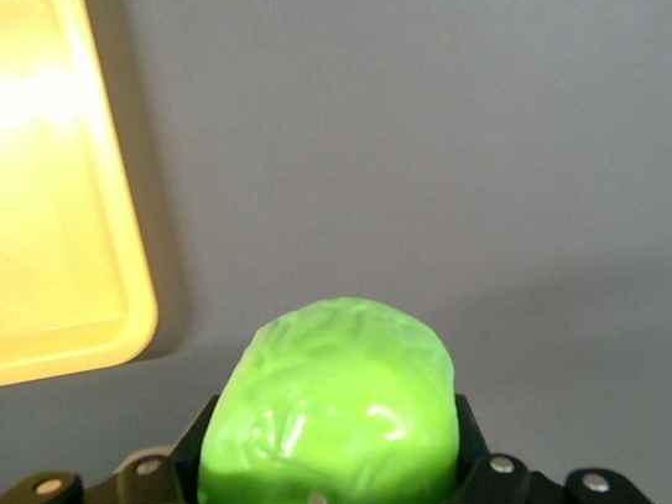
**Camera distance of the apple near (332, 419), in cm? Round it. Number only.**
12

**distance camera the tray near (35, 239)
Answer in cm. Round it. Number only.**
33

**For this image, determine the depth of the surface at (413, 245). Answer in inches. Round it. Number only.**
13

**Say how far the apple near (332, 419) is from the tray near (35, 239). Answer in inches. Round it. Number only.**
11

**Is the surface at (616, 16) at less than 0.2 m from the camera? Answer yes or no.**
No.

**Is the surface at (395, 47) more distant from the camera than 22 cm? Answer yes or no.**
Yes.

